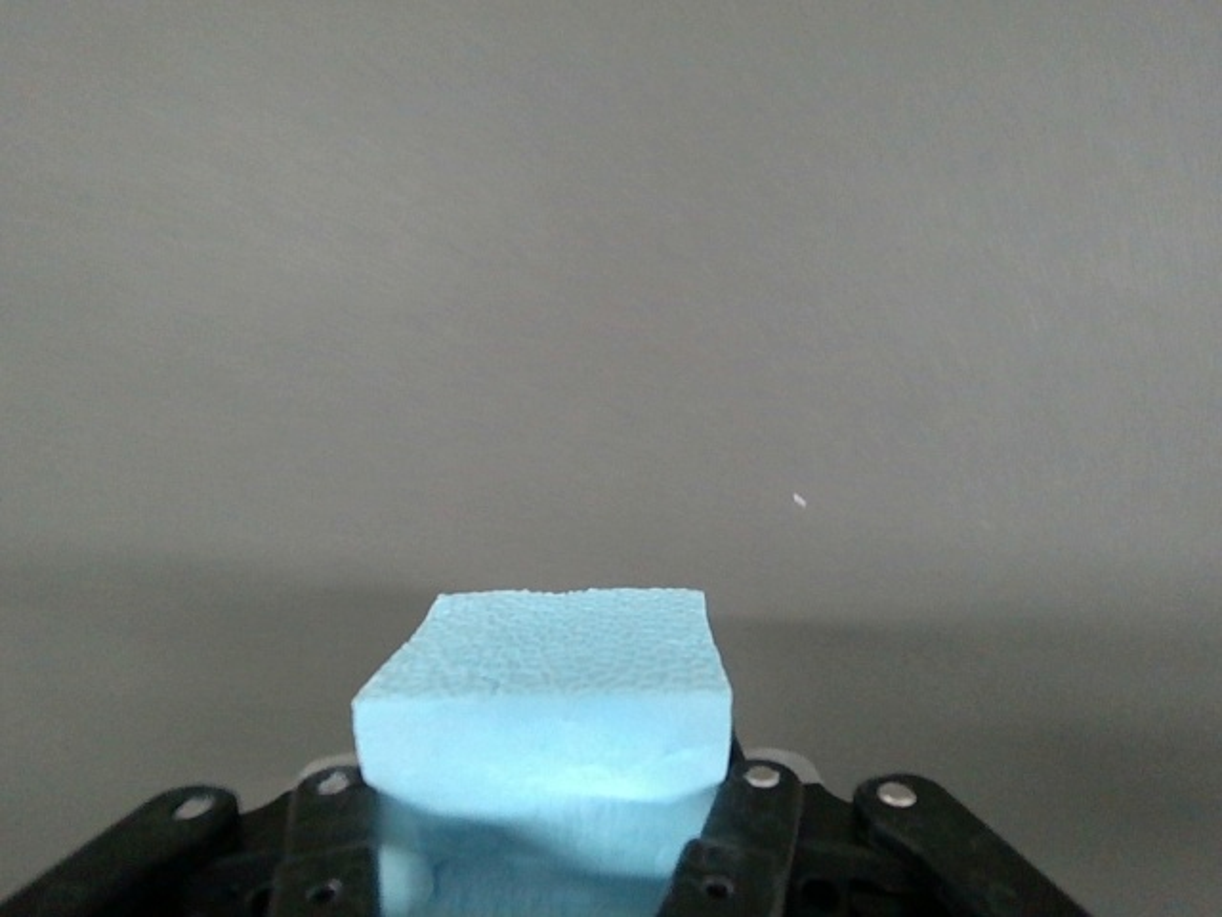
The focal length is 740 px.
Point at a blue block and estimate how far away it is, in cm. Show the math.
Location: (545, 698)
Edge pixels: (360, 756), (728, 750)
Size in pixels = sqrt((728 - 360)^2 + (756 - 750)^2) = 368 px
Physical size ≈ 5.6 cm
Depth = focal length * physical size / size in pixels = 740 * 5.6 / 368 = 11.3 cm
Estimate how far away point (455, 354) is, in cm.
29.5
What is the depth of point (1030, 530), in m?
0.293
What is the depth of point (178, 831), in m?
0.102
